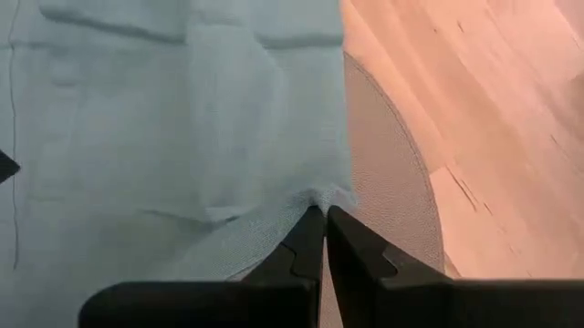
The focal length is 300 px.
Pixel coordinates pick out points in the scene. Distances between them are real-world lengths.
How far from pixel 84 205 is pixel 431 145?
0.747 ft

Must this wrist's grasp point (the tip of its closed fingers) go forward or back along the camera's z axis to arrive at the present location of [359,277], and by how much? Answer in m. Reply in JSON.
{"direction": "back", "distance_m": 0.042}

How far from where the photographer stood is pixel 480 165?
205mm

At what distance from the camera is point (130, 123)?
18.6cm

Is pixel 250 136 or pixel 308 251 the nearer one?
pixel 308 251

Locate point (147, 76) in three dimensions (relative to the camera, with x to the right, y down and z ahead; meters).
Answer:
(-0.094, -0.058, 0.189)

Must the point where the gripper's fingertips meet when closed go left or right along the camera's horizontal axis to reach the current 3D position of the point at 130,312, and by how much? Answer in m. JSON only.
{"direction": "left", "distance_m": 0.030}

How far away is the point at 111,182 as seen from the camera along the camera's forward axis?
18.0 cm

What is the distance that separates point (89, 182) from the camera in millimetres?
180

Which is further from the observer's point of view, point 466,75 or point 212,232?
point 466,75

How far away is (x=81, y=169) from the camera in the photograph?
0.592 feet

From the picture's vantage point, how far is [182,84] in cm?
18.7

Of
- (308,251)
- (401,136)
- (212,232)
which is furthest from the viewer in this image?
(401,136)

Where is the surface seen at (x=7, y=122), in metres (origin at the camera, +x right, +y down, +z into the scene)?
(-0.180, -0.027, 0.184)

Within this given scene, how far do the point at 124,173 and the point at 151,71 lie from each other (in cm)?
6.8

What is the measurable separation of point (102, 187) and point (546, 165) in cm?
29.8

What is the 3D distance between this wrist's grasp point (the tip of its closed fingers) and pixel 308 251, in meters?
0.041

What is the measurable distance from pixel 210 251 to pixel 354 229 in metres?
0.120

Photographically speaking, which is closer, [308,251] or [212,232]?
[308,251]

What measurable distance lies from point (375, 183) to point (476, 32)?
0.455ft

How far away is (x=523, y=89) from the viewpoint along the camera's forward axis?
21.3cm

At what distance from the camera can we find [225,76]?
0.186m

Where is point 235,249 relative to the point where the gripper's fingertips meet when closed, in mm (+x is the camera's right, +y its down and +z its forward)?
(-45, 31, 65)

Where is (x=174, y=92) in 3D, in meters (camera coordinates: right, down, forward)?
(-0.076, -0.046, 0.187)

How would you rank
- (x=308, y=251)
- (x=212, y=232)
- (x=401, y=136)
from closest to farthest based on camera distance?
(x=308, y=251) → (x=212, y=232) → (x=401, y=136)

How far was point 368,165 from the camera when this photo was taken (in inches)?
7.59

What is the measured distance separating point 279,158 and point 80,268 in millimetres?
135
